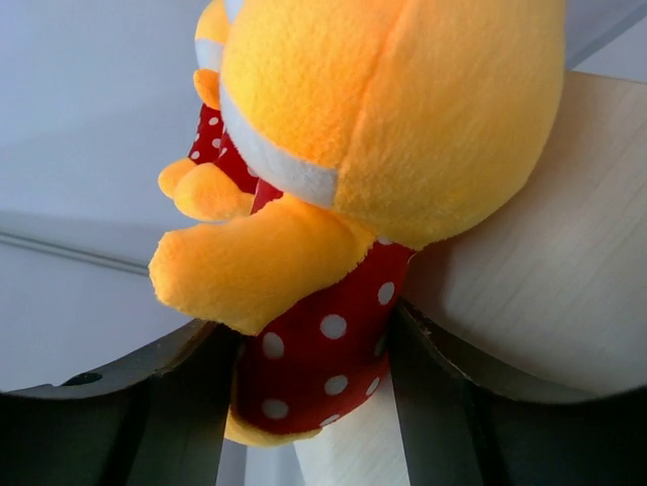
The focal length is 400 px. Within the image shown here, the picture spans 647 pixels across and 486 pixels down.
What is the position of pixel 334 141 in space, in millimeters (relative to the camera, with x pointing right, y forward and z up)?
(2, 90, 24)

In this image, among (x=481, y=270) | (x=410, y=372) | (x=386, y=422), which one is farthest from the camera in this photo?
(x=386, y=422)

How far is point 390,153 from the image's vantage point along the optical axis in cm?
9.2

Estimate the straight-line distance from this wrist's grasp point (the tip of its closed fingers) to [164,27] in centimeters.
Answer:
50.8

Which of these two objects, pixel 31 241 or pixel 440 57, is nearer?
pixel 440 57

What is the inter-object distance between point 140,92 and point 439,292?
1.981ft

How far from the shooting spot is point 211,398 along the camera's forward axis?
103mm

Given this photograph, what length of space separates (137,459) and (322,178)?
67 millimetres

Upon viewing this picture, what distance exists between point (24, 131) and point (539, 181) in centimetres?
79.2

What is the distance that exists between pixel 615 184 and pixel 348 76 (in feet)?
0.266

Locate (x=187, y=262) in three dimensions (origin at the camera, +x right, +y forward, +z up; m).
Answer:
(-0.030, 0.087, -0.004)

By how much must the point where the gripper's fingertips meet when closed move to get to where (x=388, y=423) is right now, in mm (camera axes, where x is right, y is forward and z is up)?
(29, 2, -48)

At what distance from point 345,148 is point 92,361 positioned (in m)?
1.039

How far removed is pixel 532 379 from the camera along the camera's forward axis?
7.3cm

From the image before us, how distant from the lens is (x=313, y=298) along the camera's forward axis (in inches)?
4.49

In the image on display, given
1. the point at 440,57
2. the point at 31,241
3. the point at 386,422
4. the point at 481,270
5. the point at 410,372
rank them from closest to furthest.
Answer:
the point at 440,57
the point at 410,372
the point at 481,270
the point at 386,422
the point at 31,241

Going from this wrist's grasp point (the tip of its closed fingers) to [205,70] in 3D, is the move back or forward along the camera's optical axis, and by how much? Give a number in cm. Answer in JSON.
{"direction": "forward", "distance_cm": 13.6}

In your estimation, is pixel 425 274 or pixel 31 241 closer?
pixel 425 274

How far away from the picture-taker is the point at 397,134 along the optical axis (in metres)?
0.090

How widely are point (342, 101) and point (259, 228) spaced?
0.036 metres

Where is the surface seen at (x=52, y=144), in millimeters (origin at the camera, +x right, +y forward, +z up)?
(-470, 678, 177)

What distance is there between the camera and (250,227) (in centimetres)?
9.9

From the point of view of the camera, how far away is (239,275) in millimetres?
92

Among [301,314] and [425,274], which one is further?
[425,274]

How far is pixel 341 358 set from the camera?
123 mm

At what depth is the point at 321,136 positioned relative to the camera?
0.090 metres

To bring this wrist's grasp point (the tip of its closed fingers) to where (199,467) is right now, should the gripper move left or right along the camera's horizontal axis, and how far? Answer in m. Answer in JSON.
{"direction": "left", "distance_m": 0.026}
